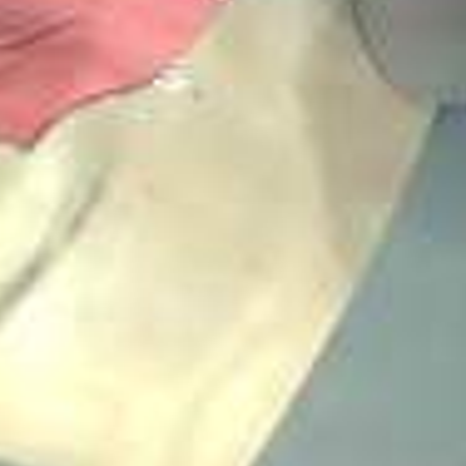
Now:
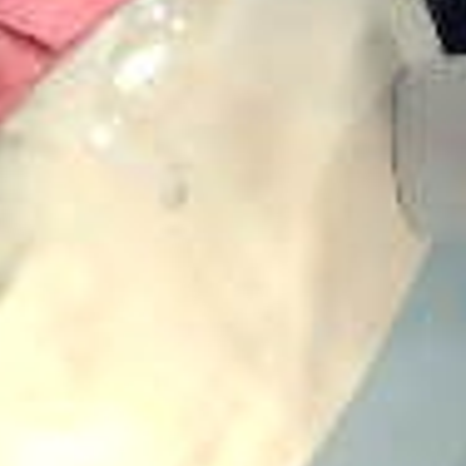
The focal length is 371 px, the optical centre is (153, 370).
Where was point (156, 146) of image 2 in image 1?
[177, 63]
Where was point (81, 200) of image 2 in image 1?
[141, 97]
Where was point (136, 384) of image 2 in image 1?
[191, 203]
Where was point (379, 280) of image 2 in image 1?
[382, 140]
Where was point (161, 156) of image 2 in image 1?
[182, 68]
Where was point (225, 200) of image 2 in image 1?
[229, 88]
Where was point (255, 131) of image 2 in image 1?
[241, 44]
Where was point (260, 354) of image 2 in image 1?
[281, 189]
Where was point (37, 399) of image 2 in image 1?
[130, 210]
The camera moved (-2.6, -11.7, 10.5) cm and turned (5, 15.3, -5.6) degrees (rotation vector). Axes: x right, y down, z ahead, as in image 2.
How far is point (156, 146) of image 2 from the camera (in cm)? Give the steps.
Same point in image 1: (177, 63)
Lens distortion: too large to triangulate
Depth ≈ 15.3 cm
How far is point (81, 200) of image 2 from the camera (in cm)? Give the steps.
Same point in image 1: (141, 97)
Lens distortion: too large to triangulate
Depth ≈ 14.5 cm
